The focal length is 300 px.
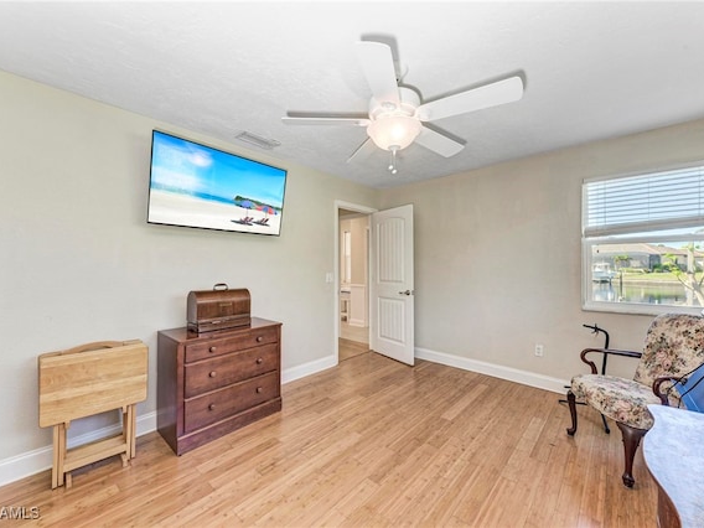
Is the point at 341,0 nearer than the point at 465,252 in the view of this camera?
Yes

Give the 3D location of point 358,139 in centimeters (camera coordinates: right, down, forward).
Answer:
(6, -114, 273)

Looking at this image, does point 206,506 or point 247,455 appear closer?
point 206,506

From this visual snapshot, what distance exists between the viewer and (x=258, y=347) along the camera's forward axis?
99.3 inches

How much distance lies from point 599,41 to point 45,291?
3503mm

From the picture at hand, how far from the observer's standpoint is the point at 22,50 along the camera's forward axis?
1601mm

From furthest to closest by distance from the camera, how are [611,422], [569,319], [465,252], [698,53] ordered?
[465,252], [569,319], [611,422], [698,53]

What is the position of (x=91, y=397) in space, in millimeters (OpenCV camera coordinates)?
(-1588, 811, 1819)

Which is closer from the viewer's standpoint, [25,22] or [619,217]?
[25,22]

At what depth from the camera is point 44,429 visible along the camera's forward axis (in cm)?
191

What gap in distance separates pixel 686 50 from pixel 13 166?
386cm

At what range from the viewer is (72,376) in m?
1.77

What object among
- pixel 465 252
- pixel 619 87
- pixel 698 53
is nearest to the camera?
pixel 698 53

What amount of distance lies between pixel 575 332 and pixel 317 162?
3.17 metres

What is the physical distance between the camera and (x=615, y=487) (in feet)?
5.76

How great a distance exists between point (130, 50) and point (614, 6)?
234cm

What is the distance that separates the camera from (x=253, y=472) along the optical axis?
187 centimetres

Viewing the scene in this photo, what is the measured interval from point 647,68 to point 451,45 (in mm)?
1215

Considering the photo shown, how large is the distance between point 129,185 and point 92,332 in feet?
3.60

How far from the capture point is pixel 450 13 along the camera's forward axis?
135 cm

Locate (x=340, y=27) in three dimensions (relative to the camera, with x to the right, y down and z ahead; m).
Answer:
(-0.06, -1.13, 1.43)

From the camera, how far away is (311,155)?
312 centimetres

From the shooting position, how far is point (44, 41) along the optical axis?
60.5 inches
